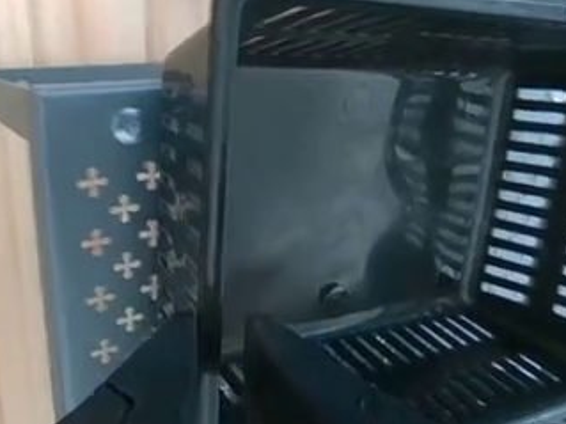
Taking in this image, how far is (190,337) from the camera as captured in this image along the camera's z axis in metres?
0.091

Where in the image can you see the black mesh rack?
(446, 180)

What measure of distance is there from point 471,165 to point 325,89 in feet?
0.224

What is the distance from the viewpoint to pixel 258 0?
10.3 centimetres

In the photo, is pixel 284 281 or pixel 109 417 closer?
pixel 109 417

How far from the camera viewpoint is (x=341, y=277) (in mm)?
199

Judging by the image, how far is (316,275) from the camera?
19.4cm

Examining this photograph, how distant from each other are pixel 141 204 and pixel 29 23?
0.479ft

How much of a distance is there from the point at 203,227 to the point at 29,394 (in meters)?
0.234

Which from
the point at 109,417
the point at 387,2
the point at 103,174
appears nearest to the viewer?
the point at 109,417

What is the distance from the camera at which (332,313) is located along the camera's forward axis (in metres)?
0.200

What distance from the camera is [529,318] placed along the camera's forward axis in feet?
0.719

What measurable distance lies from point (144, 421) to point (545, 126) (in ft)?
0.609

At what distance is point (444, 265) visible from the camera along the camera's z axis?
0.223 m

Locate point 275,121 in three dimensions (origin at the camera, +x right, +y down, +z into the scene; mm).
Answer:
(-3, -27, 176)

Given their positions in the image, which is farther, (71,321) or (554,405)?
(554,405)

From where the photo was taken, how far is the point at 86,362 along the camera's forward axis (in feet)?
0.488

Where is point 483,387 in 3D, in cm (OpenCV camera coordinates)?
(6.1, 5.5, 19.0)
